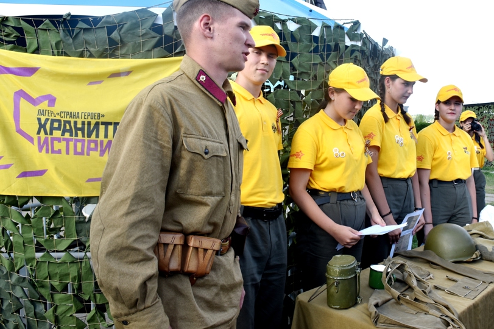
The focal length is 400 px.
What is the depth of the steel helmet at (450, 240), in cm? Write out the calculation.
Endpoints: (423, 247), (475, 247)
Physical size ~ 32.9 cm
Size in pixels = 475 - 423 = 52 px
Depth = focal length * physical size / size in pixels = 400 * 32.9 / 52 = 253.1 cm
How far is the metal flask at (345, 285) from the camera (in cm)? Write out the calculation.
Endpoints: (342, 254), (344, 309)
Physical size ~ 25.3 cm
Size in pixels = sqrt((344 - 342)**2 + (309 - 254)**2) = 55 px
Depth = focal length * physical size / size in pixels = 400 * 25.3 / 55 = 184.0 cm
